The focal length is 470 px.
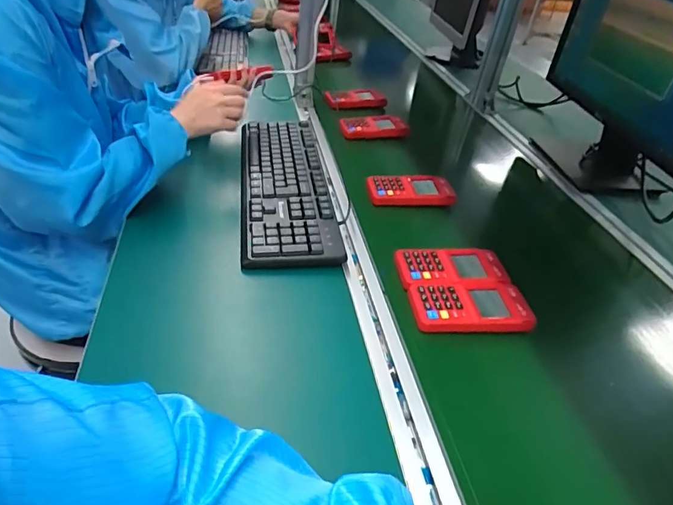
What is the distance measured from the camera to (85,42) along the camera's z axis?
724 millimetres

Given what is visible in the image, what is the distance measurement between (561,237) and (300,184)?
0.64 m

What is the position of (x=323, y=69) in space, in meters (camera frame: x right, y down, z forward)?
(-0.040, -0.531, 1.366)

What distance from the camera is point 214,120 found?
724 millimetres

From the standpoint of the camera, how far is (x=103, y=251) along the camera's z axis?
2.358ft

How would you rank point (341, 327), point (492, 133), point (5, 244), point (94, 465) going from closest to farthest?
point (94, 465) < point (341, 327) < point (5, 244) < point (492, 133)

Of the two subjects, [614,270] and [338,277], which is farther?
[614,270]

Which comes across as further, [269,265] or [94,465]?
[269,265]

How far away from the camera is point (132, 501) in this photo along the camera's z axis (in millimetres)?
258

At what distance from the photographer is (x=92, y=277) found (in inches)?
28.51

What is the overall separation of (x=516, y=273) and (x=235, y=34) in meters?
1.17

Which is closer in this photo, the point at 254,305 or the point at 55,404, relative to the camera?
the point at 55,404

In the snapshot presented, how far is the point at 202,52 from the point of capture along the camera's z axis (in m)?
1.28

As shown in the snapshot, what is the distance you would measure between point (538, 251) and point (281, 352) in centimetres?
76.5

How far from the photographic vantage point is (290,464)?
0.35m

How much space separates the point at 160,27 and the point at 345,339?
980 mm

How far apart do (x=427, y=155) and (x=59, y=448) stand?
4.841 ft

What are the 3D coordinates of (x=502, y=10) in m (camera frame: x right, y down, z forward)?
(0.360, -0.531, 1.072)

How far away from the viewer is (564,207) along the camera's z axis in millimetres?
1041

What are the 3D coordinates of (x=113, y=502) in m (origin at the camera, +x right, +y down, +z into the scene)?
(-0.124, 0.140, 0.249)

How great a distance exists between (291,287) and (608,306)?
25.93 inches

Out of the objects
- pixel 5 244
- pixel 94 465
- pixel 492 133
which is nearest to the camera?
pixel 94 465

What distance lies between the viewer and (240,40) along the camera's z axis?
143.1 centimetres
